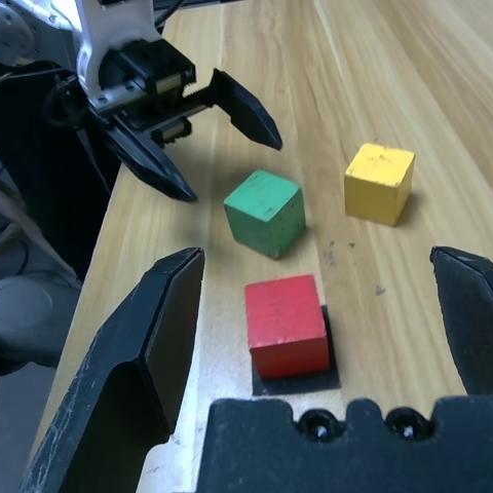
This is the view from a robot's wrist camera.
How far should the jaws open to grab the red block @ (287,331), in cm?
~3.9 centimetres
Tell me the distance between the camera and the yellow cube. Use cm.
~27.4 centimetres
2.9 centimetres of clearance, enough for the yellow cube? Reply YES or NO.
NO
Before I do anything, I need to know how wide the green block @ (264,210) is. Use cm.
~6.0 centimetres
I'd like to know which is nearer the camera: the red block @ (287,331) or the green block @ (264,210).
the red block
